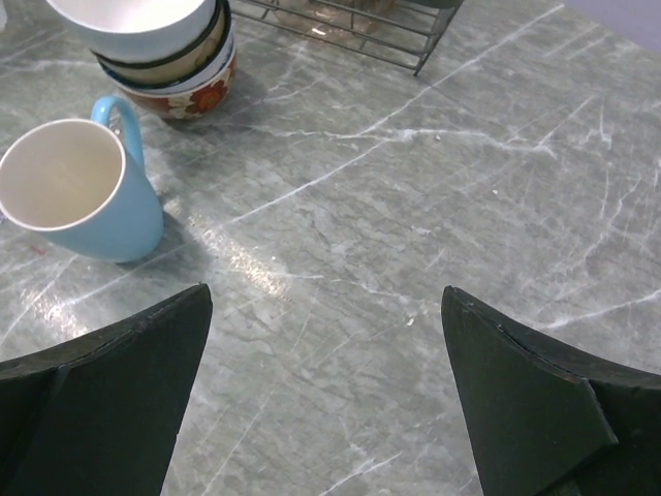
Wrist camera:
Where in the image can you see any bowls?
(156, 41)
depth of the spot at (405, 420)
12.4 in
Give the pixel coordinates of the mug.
(77, 192)
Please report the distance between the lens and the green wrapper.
I can't tell, because I don't see any green wrapper.
